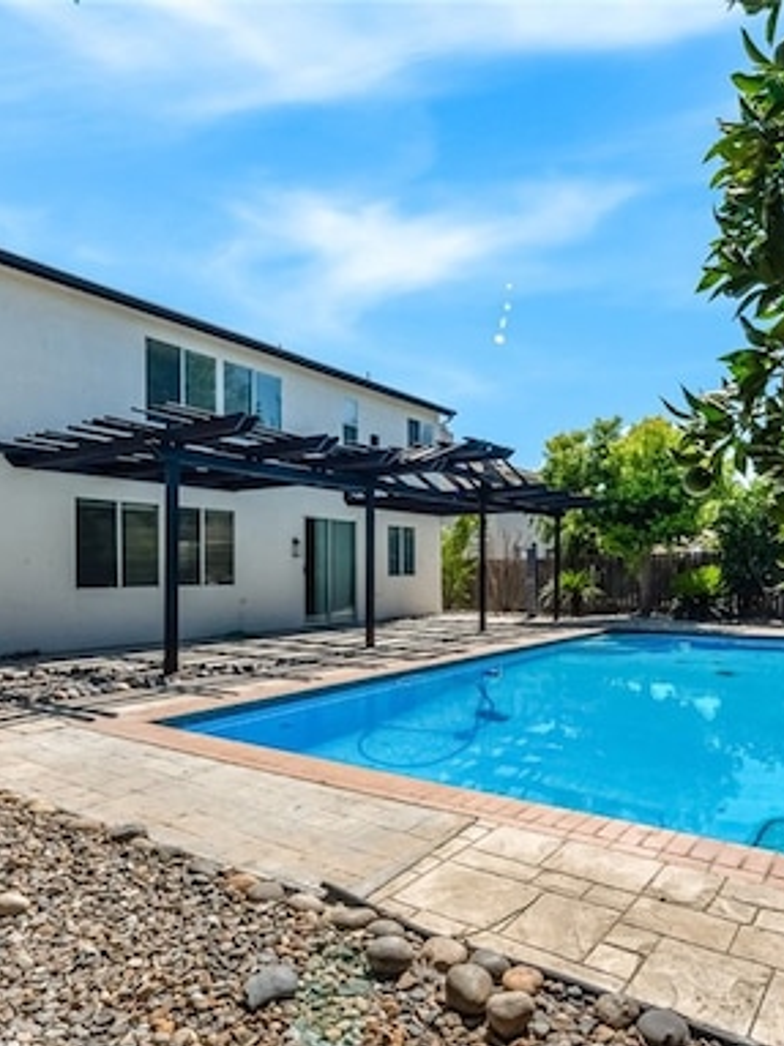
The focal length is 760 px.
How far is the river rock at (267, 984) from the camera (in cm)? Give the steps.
Endpoints: (242, 994), (299, 974)
Physical span ≈ 21.0 cm
Apparent span = √((299 − 242)² + (994 − 974)²) = 60 px
Depth = focal length × physical span ÷ apparent span = 760 × 21.0 ÷ 60 = 266.0 cm
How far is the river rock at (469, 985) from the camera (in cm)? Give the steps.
Endpoints: (469, 961), (469, 1015)
Physical span ≈ 18.6 cm
Apparent span = 1015 − 961 = 54 px
Depth = focal length × physical span ÷ apparent span = 760 × 18.6 ÷ 54 = 261.8 cm
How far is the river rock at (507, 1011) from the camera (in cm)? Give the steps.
Endpoints: (510, 989), (510, 1041)
Physical span ≈ 16.9 cm
Apparent span = 1041 − 989 = 52 px
Depth = focal length × physical span ÷ apparent span = 760 × 16.9 ÷ 52 = 247.0 cm
